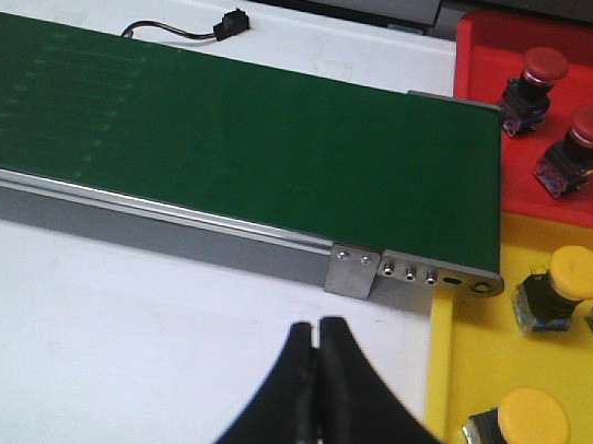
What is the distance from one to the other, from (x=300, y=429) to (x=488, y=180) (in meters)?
0.34

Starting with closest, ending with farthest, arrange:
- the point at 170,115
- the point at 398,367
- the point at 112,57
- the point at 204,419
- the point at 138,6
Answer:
the point at 204,419 → the point at 398,367 → the point at 170,115 → the point at 112,57 → the point at 138,6

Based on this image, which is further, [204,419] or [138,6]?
[138,6]

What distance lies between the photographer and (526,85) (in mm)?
458

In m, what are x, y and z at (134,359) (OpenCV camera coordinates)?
(-0.110, 0.093, 0.374)

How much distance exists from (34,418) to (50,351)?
43mm

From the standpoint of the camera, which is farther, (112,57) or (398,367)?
(112,57)

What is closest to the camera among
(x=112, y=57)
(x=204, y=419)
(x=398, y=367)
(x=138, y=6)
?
(x=204, y=419)

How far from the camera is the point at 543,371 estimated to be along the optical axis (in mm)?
379

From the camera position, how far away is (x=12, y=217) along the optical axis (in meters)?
0.43

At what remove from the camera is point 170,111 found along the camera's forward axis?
404 millimetres

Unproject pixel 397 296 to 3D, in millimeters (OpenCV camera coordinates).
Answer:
(77, 57, 408)

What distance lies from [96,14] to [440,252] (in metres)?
0.44

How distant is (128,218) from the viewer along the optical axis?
1.427ft

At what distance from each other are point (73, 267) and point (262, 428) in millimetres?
372

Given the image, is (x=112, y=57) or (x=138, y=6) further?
(x=138, y=6)

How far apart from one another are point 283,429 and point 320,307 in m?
0.33

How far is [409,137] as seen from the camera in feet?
1.32

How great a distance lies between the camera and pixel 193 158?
382 mm

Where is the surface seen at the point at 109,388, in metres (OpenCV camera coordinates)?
(-0.122, 0.110, 0.362)

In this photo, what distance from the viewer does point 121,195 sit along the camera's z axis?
0.36 meters

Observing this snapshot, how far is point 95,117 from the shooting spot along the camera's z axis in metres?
0.40

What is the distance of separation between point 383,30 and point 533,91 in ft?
0.61
